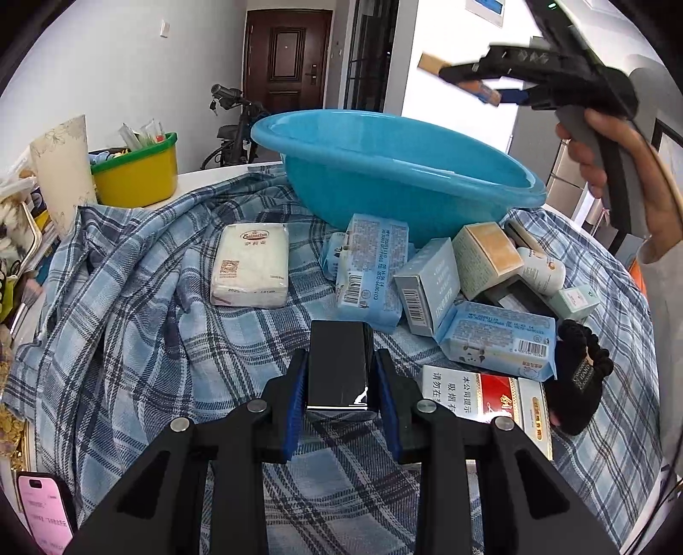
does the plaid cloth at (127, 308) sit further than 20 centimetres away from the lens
No
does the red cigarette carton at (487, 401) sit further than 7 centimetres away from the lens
Yes
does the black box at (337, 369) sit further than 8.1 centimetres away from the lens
Yes
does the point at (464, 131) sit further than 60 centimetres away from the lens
Yes
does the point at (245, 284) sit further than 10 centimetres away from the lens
Yes
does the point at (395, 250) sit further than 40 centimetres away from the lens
No
